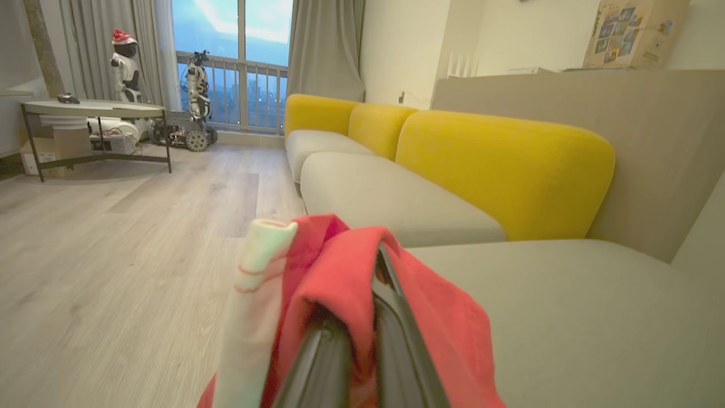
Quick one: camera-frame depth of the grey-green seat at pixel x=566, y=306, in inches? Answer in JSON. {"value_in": 19.2}
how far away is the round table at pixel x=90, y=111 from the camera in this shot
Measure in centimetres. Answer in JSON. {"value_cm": 159.7}
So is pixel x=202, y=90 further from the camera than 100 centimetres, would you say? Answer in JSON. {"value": true}
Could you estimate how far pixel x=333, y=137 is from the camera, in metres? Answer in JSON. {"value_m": 2.242}
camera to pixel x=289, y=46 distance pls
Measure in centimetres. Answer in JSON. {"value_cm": 338.7}
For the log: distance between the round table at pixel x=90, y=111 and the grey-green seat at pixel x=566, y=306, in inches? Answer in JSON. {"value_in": 92.3}
